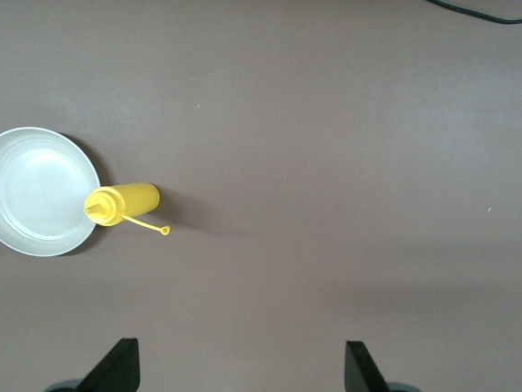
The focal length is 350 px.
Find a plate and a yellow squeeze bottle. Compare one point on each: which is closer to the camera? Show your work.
Plate: pixel (35, 178), depth ~ 54.8 cm
Yellow squeeze bottle: pixel (108, 205), depth ~ 40.9 cm
Comparison: 40.9 < 54.8
Closer: yellow squeeze bottle
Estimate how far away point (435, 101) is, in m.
0.526
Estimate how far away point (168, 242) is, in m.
0.568
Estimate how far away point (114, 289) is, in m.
0.583
